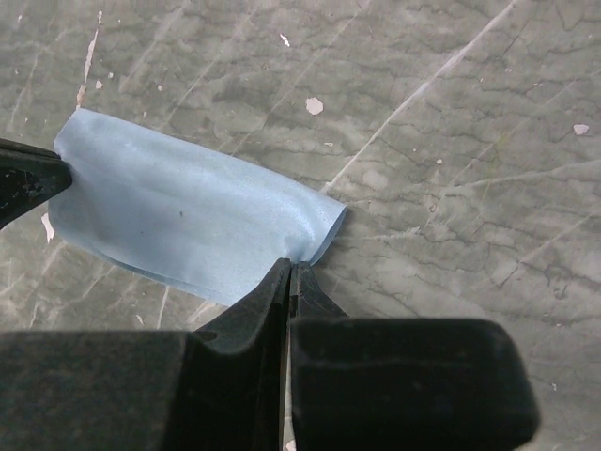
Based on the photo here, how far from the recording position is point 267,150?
6.38 inches

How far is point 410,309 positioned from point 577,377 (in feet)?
0.218

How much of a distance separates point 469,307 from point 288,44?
0.131m

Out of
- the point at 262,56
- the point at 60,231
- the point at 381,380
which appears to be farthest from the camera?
the point at 60,231

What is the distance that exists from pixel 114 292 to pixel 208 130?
0.103 metres

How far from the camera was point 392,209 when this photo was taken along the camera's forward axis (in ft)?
0.494

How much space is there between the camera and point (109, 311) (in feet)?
0.656

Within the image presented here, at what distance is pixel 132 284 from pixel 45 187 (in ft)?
0.212

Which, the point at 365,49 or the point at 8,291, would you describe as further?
the point at 8,291

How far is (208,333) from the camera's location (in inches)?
3.04

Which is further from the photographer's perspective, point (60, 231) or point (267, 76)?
point (60, 231)

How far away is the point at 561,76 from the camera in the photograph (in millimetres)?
128

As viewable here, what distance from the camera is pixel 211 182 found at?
16.1 cm

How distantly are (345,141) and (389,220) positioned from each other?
1.46 inches

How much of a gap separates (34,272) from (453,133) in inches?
9.22

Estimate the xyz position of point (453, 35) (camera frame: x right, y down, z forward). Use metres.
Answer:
(0.054, -0.070, 0.136)

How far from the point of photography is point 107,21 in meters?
0.175

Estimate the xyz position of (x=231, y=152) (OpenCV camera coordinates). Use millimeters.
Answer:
(-34, -32, 167)

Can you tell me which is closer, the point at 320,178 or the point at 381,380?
the point at 381,380

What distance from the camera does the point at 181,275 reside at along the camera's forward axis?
176 millimetres

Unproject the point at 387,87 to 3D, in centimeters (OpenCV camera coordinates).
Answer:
(3.1, -5.3, 14.5)

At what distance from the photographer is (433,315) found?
0.499 feet

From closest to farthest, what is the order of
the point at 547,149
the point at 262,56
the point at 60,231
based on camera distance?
the point at 547,149
the point at 262,56
the point at 60,231
